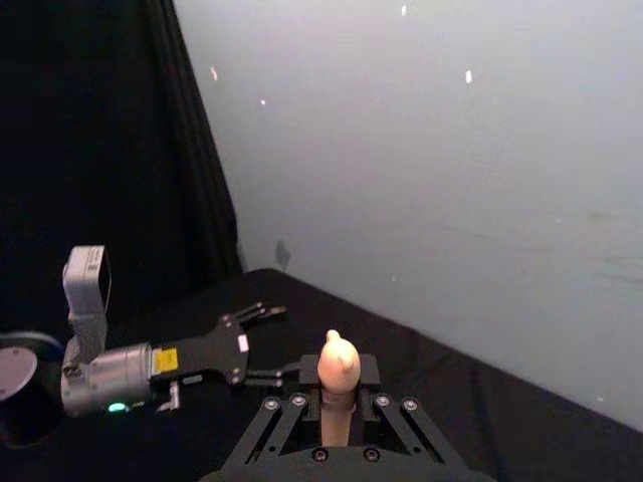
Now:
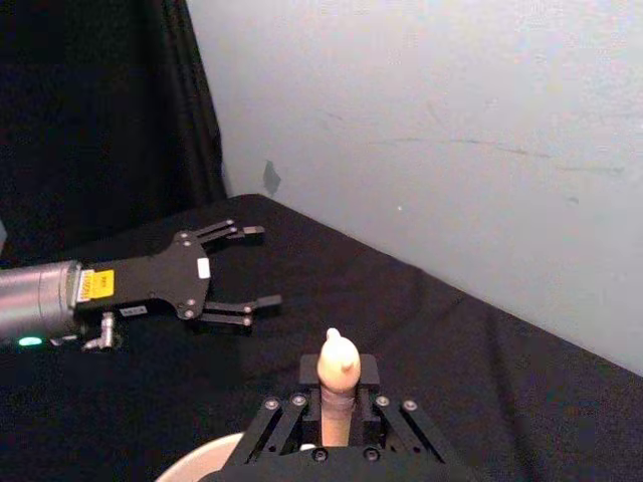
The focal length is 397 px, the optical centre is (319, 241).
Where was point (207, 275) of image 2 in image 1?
[246, 348]
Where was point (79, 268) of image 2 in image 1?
[151, 348]
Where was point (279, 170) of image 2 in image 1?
[290, 247]
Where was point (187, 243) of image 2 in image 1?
[228, 324]
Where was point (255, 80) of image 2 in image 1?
[266, 175]
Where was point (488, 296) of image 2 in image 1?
[472, 351]
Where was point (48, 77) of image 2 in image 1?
[93, 182]
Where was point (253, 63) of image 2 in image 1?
[264, 162]
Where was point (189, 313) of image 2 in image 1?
[235, 379]
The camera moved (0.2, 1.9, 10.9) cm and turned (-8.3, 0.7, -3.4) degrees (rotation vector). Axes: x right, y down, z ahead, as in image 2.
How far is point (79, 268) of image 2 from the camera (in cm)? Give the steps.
Same point in image 1: (151, 348)
Lens distortion: small
With the camera's turn undone = (151, 348) rotated by (8.3, -0.7, 3.4) degrees = (145, 279)
Disparity in x = 145 − 79 = 66 px
Pixels from centre = 145 − 319 = -174 px
Depth = (focal length × move right − pixels from centre × move ahead) ÷ disparity = (397 × 0.2 − (-174) × 10.9) ÷ 66 = (79.4 − (-1896.6)) ÷ 66 = 1976 ÷ 66 = 29.9 cm
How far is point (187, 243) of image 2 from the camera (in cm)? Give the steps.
Same point in image 1: (228, 324)
Lens distortion: small
With the camera's turn undone = (228, 324) rotated by (8.3, -0.7, 3.4) degrees = (222, 260)
Disparity in x = 222 − 187 = 35 px
Pixels from centre = 222 − 319 = -97 px
Depth = (focal length × move right − pixels from centre × move ahead) ÷ disparity = (397 × 0.2 − (-97) × 10.9) ÷ 35 = (79.4 − (-1057.3)) ÷ 35 = 1136.7 ÷ 35 = 32.5 cm
